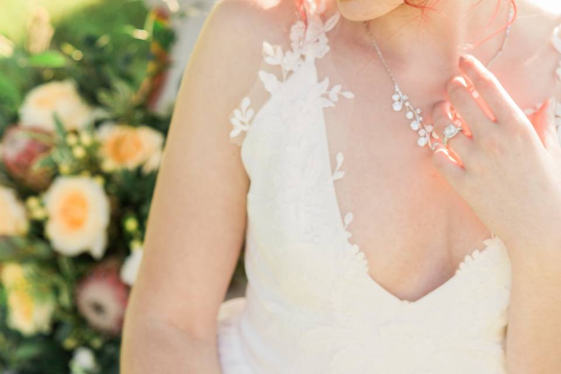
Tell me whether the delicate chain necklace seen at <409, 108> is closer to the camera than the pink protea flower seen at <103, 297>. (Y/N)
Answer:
Y.
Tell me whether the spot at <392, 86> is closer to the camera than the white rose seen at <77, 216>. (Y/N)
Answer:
Y.
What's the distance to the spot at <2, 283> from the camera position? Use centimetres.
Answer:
It's roughly 121.2 centimetres from the lens.
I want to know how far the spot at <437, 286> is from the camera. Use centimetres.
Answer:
It's roughly 92.8 centimetres from the lens.
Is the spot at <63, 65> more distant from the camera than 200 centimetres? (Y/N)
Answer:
N.
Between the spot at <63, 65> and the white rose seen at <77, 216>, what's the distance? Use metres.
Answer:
0.183 metres
